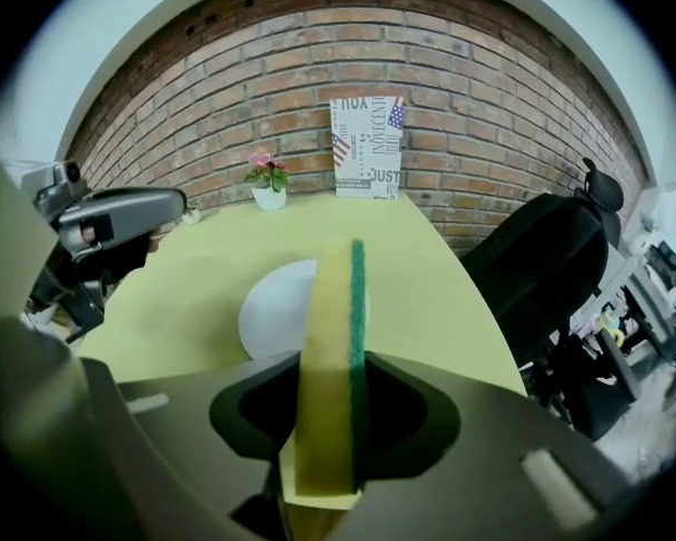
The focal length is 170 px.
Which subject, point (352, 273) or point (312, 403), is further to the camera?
point (352, 273)

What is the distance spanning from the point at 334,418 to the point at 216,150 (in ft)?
2.192

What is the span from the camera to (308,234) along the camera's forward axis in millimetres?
330

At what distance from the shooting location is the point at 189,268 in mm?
291

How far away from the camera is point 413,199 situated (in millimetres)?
502

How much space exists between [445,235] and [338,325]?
0.663 m

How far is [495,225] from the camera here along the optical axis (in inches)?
20.80

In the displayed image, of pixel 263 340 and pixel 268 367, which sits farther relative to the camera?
pixel 263 340

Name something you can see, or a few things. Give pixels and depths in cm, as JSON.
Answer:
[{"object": "sponge", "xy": [332, 304], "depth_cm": 10.1}, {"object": "plate", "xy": [275, 308], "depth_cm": 19.8}]

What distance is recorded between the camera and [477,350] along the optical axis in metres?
0.140

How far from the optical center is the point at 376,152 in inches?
14.20

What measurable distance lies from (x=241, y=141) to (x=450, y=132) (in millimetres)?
602

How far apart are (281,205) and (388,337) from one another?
0.427 metres

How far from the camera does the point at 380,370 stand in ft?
0.235

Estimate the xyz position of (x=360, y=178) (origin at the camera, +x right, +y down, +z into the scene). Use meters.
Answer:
(0.059, -0.244, 0.415)

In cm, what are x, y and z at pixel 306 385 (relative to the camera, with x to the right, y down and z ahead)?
(-1.6, 5.7, 7.5)

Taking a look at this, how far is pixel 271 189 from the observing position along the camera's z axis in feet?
1.264

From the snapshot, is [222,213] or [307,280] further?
[222,213]
